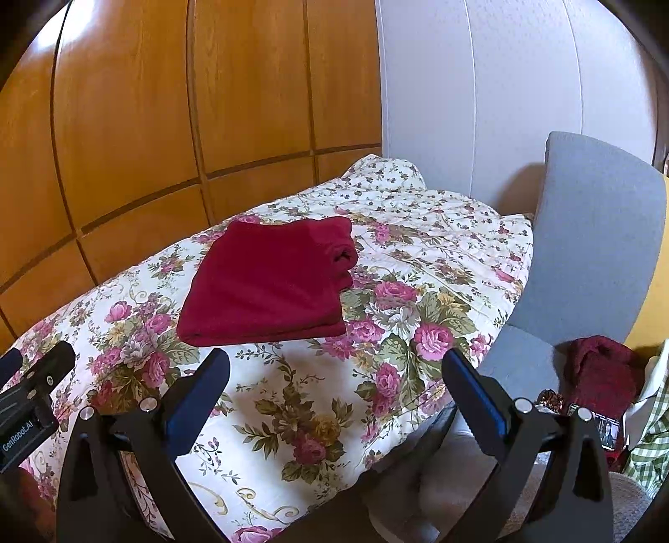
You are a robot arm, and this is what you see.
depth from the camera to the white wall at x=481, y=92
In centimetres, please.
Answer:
60.5cm
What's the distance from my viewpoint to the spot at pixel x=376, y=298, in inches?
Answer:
14.1in
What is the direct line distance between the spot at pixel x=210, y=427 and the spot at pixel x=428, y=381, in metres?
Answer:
0.248m
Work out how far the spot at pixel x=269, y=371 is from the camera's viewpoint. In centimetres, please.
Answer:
26.1cm
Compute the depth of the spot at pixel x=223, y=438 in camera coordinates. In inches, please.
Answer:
7.7in
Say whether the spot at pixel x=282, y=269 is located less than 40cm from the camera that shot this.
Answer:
Yes
